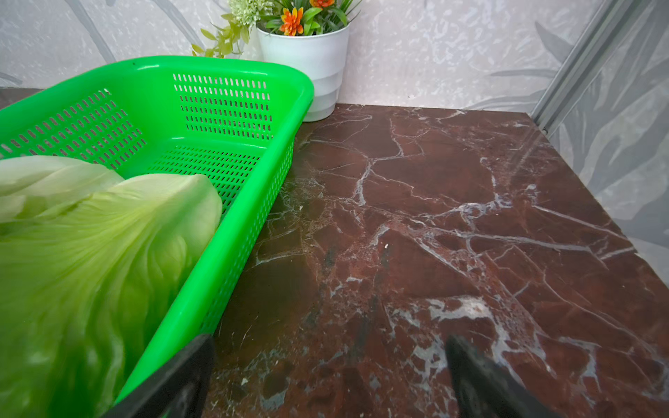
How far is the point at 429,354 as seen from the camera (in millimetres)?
178

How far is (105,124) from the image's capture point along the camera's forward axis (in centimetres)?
27.9

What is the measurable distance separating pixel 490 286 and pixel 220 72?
0.36 metres

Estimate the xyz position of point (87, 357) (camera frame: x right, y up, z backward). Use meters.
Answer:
(-0.103, -0.059, -0.101)

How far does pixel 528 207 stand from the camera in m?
0.27

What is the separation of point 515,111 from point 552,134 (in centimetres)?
6.8

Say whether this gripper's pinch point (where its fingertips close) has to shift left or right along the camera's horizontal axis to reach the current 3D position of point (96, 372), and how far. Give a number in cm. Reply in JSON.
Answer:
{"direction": "left", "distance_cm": 10.1}

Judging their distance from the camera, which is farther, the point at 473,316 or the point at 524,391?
the point at 473,316

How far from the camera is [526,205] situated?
10.71 inches

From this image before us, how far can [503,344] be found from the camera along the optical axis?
182 millimetres

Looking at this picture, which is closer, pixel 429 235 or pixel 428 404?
pixel 428 404

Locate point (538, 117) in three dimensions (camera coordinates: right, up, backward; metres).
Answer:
(0.365, 0.150, -0.403)

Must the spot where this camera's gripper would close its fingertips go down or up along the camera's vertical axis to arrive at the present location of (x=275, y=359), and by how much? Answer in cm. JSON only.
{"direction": "down", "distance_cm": 5.4}

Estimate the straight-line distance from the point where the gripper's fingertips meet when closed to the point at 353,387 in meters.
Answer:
0.10

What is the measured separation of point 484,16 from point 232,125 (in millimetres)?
396

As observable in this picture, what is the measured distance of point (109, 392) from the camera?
0.10 meters

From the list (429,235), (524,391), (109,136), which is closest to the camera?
(524,391)

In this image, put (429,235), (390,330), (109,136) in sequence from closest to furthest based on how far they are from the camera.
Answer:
(390,330), (429,235), (109,136)

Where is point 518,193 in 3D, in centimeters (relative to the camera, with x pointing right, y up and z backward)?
(23.2, 2.0, -28.4)

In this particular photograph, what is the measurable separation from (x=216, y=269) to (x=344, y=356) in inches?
4.64

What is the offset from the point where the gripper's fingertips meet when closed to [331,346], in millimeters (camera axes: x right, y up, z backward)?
(3, -47, -87)

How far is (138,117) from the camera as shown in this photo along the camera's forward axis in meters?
0.31

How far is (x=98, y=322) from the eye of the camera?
107mm

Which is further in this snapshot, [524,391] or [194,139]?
[194,139]

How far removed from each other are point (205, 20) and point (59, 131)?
28.1 cm

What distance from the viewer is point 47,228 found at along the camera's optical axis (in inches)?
4.67

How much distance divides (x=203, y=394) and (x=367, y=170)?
10.51 inches
